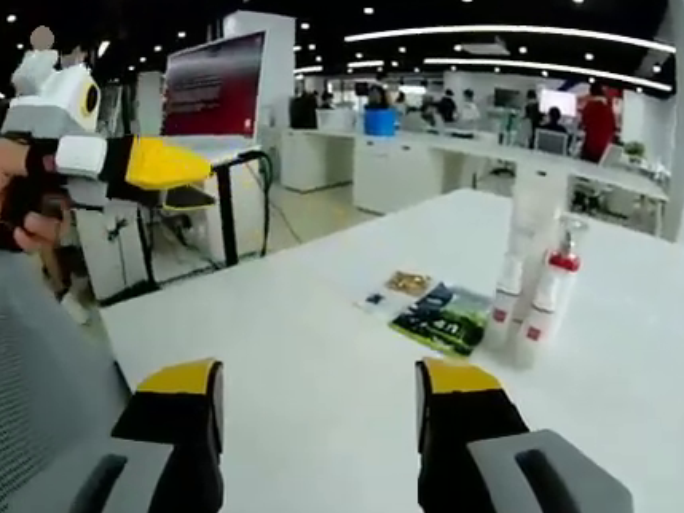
Query: pixel (554, 29) vs pixel (595, 115), which is further away
Result: Pixel (554, 29).
Query: what depth is pixel (270, 139) at
Round it. Say it as you would aloud.
Result: Fourteen feet.
Query: How much distance separates the camera from pixel (289, 233)? Round it. Say it as you would aloud.
Result: Nine feet.
Query: Not the pixel distance, the real one: how far is pixel (270, 139) from pixel (329, 494)? Round it. Say it as you would aloud.
Result: Fourteen feet.
Query: Need depth of pixel (536, 24) from the camera. Round it. Say it as you would aloud.
Result: Eleven feet.
